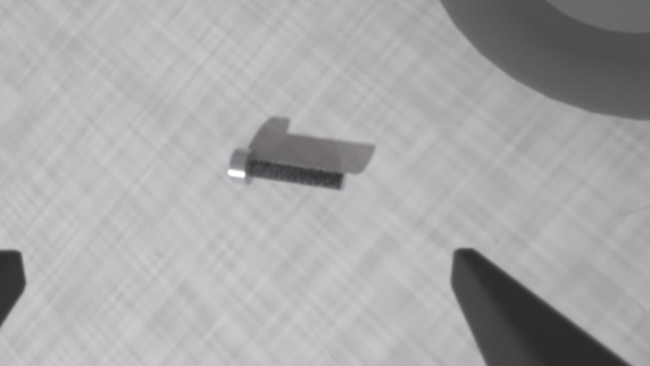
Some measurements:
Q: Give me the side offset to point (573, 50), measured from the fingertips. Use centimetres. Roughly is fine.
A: 12 right
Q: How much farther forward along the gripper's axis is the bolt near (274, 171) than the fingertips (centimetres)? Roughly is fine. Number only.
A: 9
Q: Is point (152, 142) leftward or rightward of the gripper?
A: left
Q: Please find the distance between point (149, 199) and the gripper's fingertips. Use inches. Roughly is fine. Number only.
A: 5
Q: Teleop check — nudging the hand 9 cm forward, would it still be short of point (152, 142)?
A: yep
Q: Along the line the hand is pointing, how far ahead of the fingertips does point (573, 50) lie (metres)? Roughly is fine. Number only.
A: 0.09
